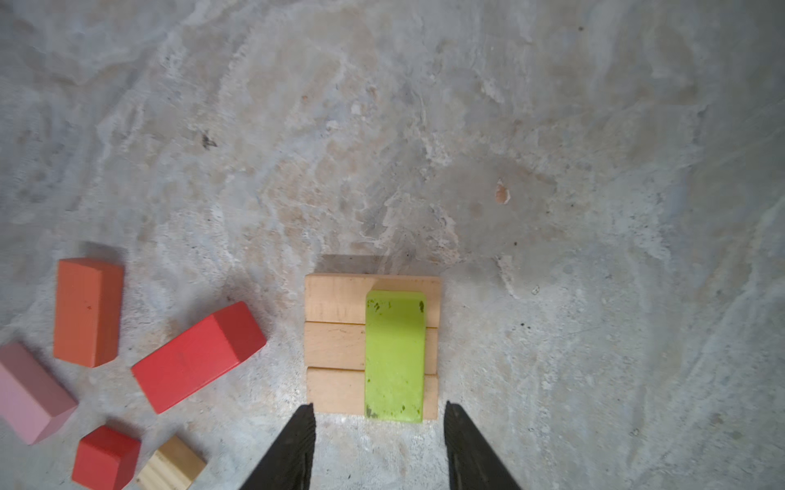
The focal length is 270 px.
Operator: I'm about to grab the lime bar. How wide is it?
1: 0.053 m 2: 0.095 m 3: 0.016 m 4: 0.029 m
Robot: 4
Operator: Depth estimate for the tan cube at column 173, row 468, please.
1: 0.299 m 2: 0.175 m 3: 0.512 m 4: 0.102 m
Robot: 2
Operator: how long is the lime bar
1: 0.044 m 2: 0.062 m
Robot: 2
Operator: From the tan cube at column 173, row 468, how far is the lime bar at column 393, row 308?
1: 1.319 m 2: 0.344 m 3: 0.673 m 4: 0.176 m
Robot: 4
